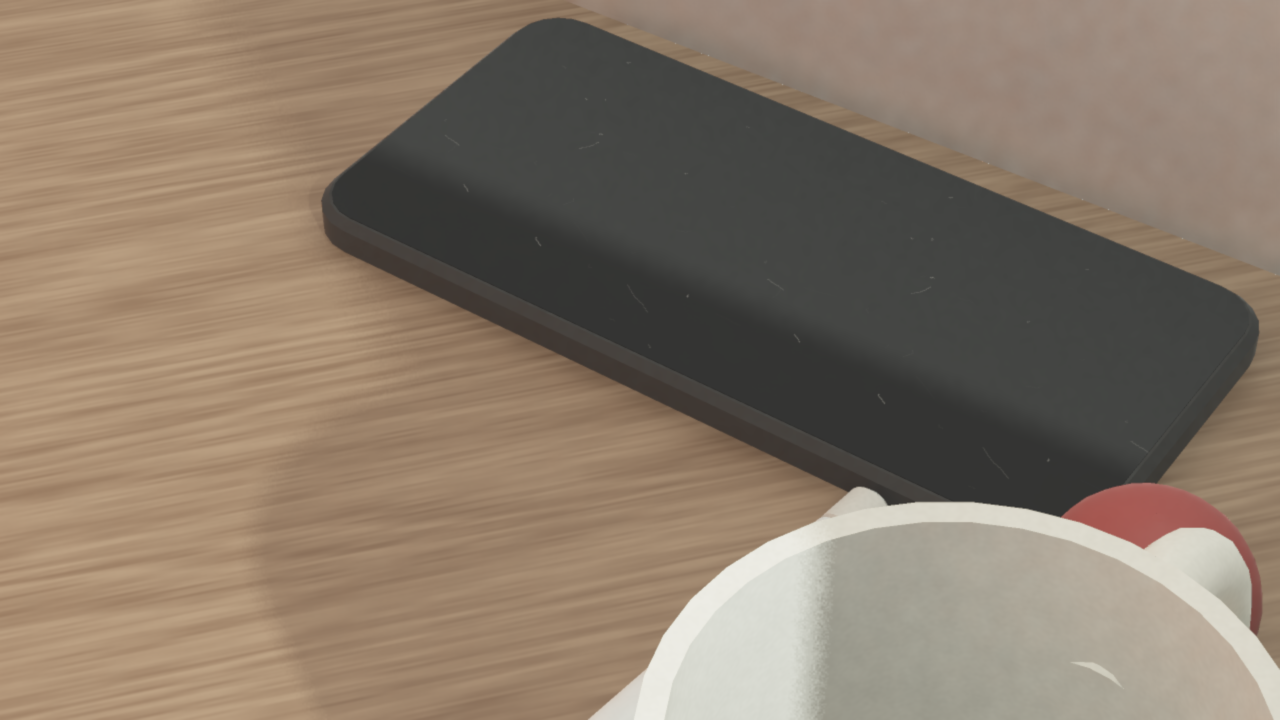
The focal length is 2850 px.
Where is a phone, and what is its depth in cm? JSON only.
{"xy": [791, 278], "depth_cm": 49.1}
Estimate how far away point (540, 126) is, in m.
0.522
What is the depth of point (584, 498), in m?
0.463
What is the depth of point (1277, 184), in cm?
49.3
